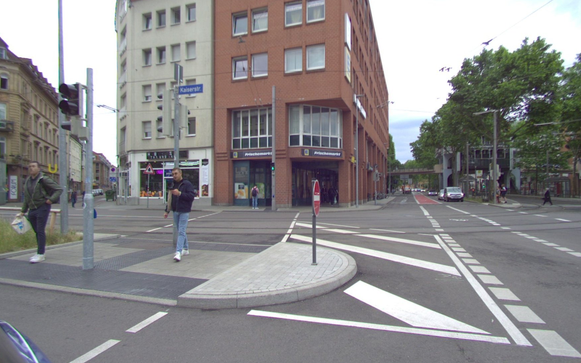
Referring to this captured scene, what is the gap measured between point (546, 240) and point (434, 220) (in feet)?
18.9

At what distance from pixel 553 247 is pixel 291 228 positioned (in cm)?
750

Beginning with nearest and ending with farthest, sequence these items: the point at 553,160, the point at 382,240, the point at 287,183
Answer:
the point at 382,240, the point at 287,183, the point at 553,160

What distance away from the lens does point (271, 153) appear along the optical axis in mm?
24288

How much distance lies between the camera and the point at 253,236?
986 cm

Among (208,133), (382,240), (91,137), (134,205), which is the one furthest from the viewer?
(134,205)

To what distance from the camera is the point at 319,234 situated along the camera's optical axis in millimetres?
10115

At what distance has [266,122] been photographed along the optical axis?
2848 cm

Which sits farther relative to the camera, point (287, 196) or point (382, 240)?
point (287, 196)

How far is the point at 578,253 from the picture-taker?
6.81 metres

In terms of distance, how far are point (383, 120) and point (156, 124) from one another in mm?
45142

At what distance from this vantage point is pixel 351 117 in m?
25.9

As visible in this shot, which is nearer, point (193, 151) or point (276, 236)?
point (276, 236)

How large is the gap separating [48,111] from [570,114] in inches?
2826

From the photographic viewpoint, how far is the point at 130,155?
28201 millimetres

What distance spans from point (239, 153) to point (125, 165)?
455 inches

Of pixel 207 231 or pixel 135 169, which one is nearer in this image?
pixel 207 231

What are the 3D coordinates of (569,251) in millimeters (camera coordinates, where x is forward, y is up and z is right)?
(7117, -1466, 5997)

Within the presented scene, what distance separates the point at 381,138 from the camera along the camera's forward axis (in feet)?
179

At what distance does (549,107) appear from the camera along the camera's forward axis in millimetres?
30220

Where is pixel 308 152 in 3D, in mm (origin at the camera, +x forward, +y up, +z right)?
(23710, 2024, 1309)

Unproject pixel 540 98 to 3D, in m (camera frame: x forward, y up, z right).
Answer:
(32.96, 8.03, 24.85)

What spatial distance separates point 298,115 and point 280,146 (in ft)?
8.60
